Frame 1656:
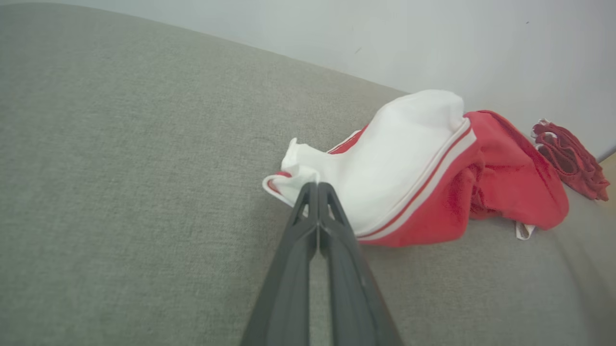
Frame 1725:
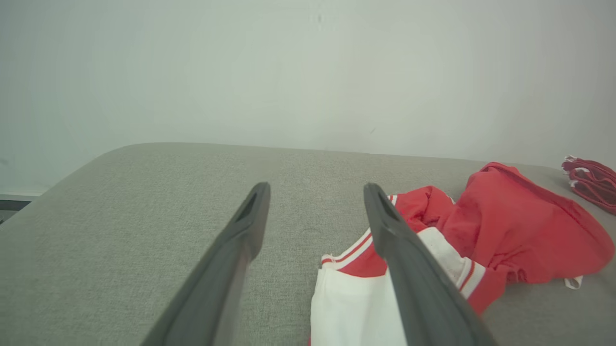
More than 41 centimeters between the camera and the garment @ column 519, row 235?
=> No.
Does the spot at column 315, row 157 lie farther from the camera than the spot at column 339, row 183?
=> Yes.
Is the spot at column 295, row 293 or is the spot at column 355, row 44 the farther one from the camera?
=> The spot at column 355, row 44 is farther.
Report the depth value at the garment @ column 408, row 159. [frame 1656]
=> The garment @ column 408, row 159 sits about 13.5 centimeters away.
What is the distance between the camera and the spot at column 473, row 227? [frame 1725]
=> Approximately 21.2 centimeters.
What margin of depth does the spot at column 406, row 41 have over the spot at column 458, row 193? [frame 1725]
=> The spot at column 406, row 41 is farther by 18.3 centimeters.
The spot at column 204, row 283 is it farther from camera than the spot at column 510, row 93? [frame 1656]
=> No.
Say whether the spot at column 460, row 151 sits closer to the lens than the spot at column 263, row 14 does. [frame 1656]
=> Yes.
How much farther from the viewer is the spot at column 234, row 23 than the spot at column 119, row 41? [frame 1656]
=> 23.2 centimeters, approximately.
